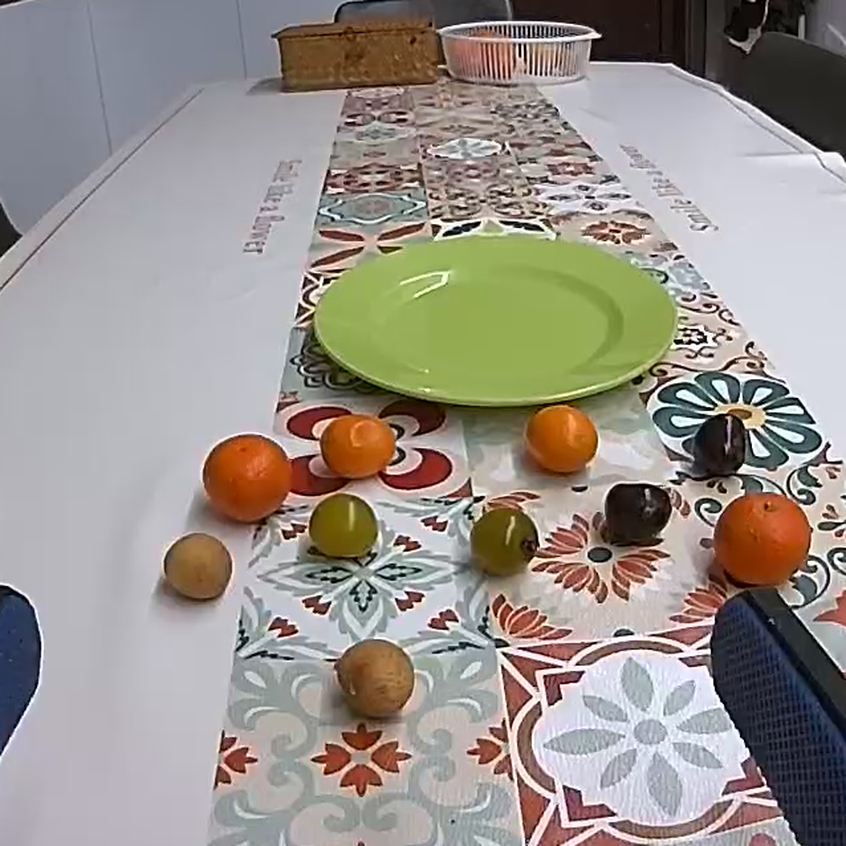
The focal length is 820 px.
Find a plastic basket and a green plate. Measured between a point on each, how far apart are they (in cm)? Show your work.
Plastic basket: pixel (505, 55), depth ≈ 121.0 cm
Green plate: pixel (468, 317), depth ≈ 51.1 cm
Gap in the image plane ≈ 47.6 cm
Depth gap = 121.0 − 51.1 = 69.9 cm
Straight-line distance = √(gap in the image plane² + depth gap²) = √(47.6² + 69.9²) = 84.6 cm
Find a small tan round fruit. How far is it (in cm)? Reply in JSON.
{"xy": [373, 671], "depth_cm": 25.6}
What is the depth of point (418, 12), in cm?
149.6
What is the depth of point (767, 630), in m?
0.093
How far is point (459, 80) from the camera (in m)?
1.259
